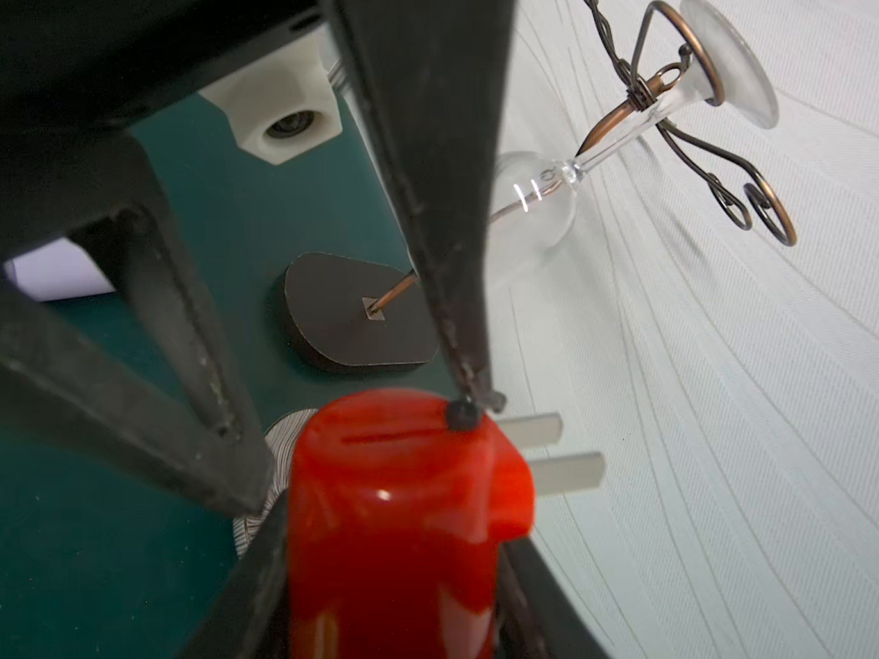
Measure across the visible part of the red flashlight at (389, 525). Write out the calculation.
Actual size ≈ 4.4 cm
Edge pixels: (288, 525), (533, 525)
Size in pixels = 533 − 288 = 245 px
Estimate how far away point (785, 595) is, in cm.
35.3
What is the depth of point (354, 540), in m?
0.07
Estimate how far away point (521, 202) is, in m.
0.24
